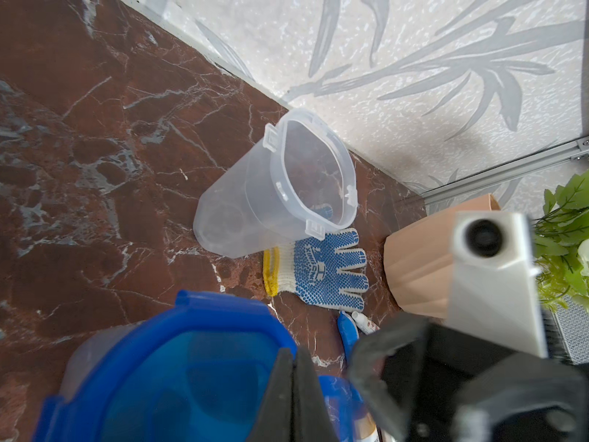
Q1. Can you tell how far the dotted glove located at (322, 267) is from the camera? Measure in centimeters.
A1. Looks like 34 cm.

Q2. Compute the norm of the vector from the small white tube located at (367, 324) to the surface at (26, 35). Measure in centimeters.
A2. Roughly 46 cm.

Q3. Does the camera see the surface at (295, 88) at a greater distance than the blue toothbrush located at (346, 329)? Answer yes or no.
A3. yes

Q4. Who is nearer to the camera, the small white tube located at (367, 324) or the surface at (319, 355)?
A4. The surface at (319, 355) is nearer.

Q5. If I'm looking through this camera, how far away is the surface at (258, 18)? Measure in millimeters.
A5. The depth is 309 mm.

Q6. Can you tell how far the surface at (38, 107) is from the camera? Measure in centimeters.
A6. The surface at (38, 107) sits about 18 cm away.

